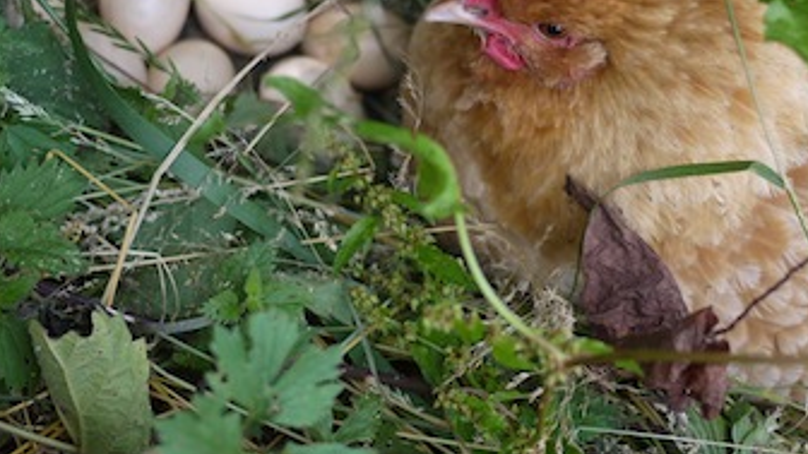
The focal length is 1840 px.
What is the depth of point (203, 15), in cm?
79.1
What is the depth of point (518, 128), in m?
0.677
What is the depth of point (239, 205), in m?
0.687
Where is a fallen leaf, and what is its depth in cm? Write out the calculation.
Position in the image: (645, 308)
Opposite edges: (566, 181), (717, 414)
Size in pixels = √((717 - 566)² + (414 - 181)²) = 278 px
Physical size ≈ 9.5 cm
Distance = focal length · physical size / size in pixels = 1840 · 9.5 / 278 = 62.9 cm
